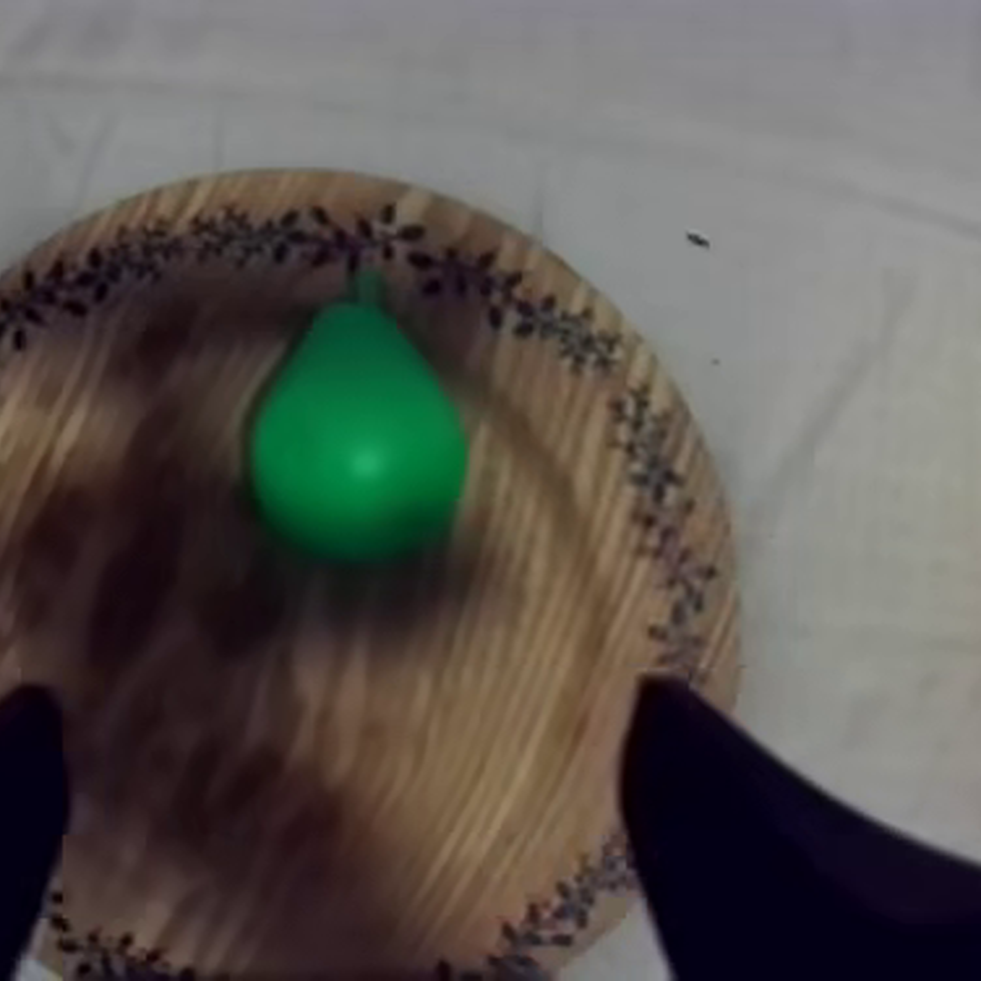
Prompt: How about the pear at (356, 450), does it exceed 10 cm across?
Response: No

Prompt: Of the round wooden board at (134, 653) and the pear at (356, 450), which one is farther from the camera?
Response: round wooden board

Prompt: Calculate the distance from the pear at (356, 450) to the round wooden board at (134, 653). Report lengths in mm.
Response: 117

